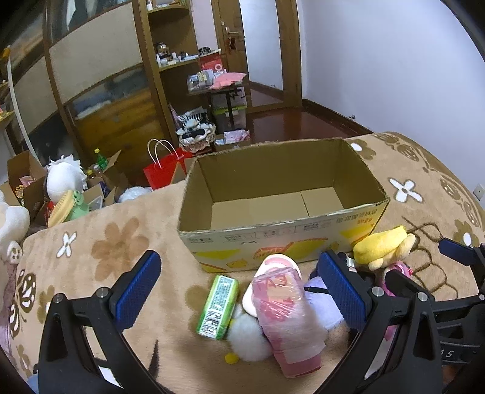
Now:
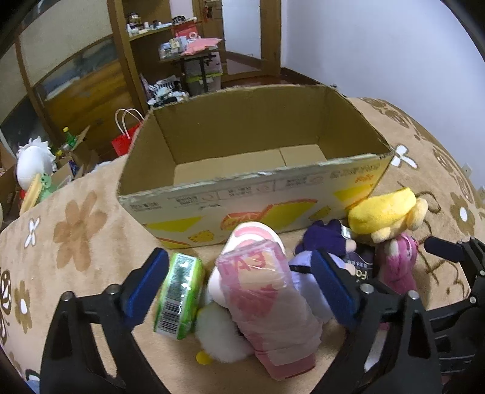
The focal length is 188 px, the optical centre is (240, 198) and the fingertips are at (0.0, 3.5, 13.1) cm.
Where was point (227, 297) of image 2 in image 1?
[258, 307]
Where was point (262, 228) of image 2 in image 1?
[285, 258]
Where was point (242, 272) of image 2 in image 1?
[270, 289]
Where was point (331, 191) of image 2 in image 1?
[338, 231]
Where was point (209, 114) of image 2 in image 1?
[244, 164]
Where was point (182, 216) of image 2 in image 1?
[225, 248]
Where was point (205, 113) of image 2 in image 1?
[241, 164]
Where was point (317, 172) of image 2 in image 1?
[326, 219]
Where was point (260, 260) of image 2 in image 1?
[283, 280]
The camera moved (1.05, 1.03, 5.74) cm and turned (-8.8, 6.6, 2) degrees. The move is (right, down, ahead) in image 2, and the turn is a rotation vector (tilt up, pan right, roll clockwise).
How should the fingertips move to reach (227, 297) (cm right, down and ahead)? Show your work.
In image 1: (258, 307)
Lens distortion: too large to triangulate
Depth by eye ≈ 12.0 cm
Right of the camera ≈ -0.9 cm
Down from the camera ≈ 7.1 cm
From the fingertips = (right, down, depth) - fingertips = (-0.9, 7.1, 12.0) - (0.0, 3.5, 13.1) = (-0.9, 3.6, -1.1) cm
Between the fingers? no
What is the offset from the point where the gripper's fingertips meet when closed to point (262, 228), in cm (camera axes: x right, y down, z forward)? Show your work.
In image 1: (285, 258)
Lens distortion: small
Without the rotation = (285, 258) rotated by (8.8, -6.6, -2) degrees = (263, 225)
Parallax in y = 225 - 228 = -3 px, too small to triangulate
Depth by eye ≈ 16.2 cm
Right of the camera = (x - centre x) * depth / focal length = (262 - 240) * 16.2 / 188 = 1.9 cm
Down from the camera = (y - centre y) * depth / focal length = (228 - 198) * 16.2 / 188 = 2.6 cm
From the fingertips = (right, down, depth) - fingertips = (1.9, 2.6, 16.2) - (0.0, 3.5, 13.1) = (1.9, -0.9, 3.1) cm
Between the fingers? no
